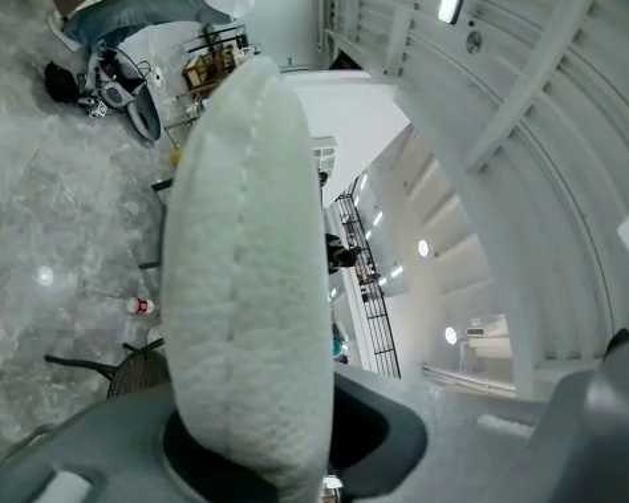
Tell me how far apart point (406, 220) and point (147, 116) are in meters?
7.602

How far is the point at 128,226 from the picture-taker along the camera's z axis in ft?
3.025

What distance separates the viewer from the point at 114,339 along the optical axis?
66.9cm

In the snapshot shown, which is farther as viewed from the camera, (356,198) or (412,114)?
(356,198)

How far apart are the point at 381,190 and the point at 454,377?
21.771 ft

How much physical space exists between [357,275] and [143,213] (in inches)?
266.52

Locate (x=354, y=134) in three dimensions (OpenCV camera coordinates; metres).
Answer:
(0.837, -2.335, 3.715)

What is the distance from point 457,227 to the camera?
557.2 centimetres

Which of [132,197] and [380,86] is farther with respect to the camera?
[380,86]

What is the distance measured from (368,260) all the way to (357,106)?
18.006 ft

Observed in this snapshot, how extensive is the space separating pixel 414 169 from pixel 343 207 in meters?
3.160

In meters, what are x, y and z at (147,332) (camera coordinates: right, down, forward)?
(-1.012, 0.493, 0.927)

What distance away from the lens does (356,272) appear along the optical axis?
7226mm

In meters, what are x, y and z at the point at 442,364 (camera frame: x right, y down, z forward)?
(4.223, 3.570, 5.428)

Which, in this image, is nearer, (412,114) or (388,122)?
(412,114)

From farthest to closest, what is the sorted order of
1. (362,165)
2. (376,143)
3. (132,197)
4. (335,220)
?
1. (335,220)
2. (362,165)
3. (376,143)
4. (132,197)

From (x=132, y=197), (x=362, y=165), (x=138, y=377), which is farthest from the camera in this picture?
(x=362, y=165)

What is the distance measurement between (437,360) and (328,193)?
21.411 feet

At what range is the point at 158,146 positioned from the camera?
130.5 centimetres

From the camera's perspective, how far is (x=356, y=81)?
2247 millimetres

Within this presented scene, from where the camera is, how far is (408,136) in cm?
720.7

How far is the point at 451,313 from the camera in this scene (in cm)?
554.9

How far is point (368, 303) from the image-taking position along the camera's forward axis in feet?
21.909
